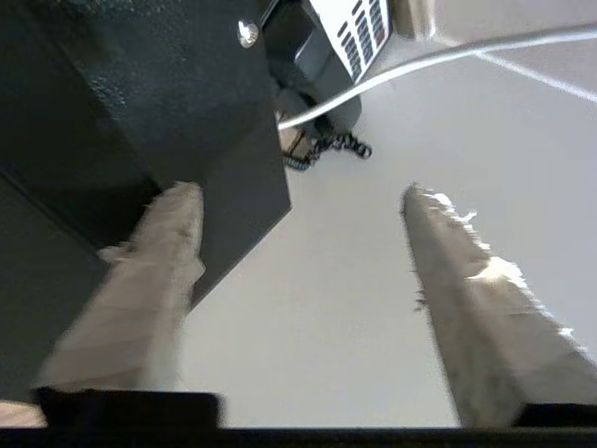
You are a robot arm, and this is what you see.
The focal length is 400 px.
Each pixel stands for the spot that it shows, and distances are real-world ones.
distance the spot at <142, 57> to the spot at <408, 313> = 38.0 centimeters
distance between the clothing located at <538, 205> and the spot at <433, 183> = not found
